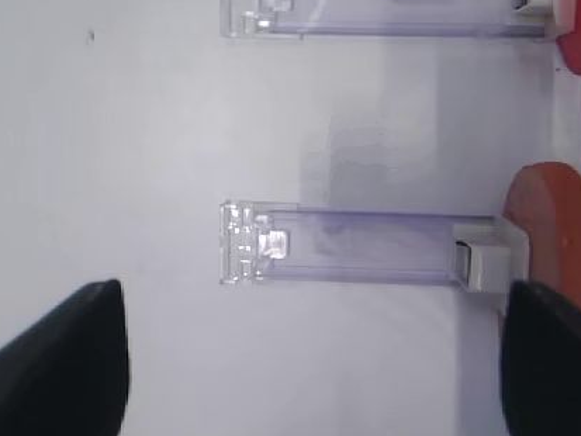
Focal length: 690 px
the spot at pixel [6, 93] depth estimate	325 mm
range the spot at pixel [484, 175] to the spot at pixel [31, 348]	256 mm
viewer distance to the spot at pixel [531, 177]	261 mm
